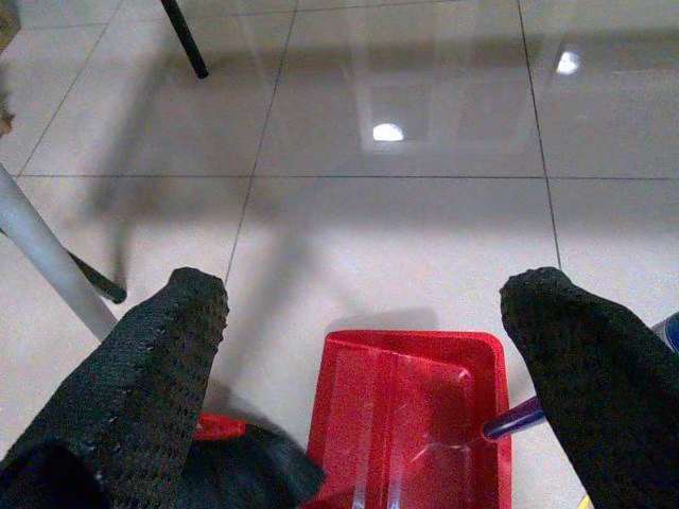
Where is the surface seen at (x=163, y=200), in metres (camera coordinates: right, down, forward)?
(-0.348, -0.096, 0.841)

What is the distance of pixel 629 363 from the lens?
6.3 centimetres

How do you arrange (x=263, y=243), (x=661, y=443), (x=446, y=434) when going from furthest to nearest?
(x=263, y=243), (x=446, y=434), (x=661, y=443)

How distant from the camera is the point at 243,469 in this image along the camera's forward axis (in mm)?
538

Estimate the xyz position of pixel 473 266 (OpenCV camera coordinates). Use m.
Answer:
(0.218, 0.028, 0.685)

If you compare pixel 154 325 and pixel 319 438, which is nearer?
pixel 154 325

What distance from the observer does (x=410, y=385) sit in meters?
0.60

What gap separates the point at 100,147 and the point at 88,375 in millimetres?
1026

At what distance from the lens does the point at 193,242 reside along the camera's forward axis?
0.79m

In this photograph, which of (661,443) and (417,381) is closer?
(661,443)

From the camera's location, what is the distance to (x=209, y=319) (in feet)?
0.29

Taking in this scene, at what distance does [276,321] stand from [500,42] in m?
0.74

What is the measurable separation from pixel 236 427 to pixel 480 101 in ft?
2.39

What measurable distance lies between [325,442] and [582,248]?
0.50m

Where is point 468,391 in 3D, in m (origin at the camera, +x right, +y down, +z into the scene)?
(0.179, 0.197, 0.584)

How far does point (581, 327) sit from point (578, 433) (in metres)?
0.02

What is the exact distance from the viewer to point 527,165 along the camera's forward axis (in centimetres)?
75.8

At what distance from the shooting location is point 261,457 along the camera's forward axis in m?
0.54

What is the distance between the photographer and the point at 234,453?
1.776ft

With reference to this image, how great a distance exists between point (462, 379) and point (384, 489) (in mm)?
178

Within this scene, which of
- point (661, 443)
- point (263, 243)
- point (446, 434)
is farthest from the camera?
point (263, 243)

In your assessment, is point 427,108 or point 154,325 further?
point 427,108

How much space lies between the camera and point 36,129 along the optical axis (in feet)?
3.26
